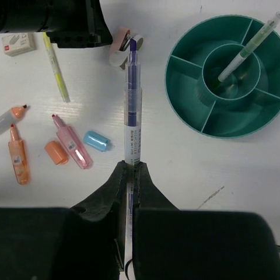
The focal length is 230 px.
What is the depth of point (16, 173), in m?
0.421
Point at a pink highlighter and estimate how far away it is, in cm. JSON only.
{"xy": [73, 145], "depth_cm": 39.8}
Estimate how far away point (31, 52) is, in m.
0.419
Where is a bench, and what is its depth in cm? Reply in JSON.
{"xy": [230, 169], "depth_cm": 36.6}
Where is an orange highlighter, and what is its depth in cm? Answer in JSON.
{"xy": [19, 156], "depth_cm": 41.7}
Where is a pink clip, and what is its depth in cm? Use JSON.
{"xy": [119, 48], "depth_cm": 36.5}
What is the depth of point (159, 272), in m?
0.029
